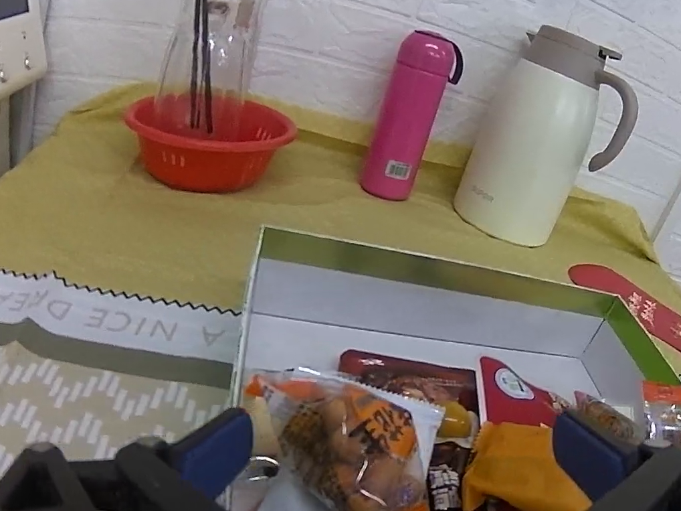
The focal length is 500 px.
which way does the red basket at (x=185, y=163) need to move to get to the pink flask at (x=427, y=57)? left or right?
right

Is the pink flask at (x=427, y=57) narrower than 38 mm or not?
no

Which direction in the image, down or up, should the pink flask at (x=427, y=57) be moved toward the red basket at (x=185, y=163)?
down

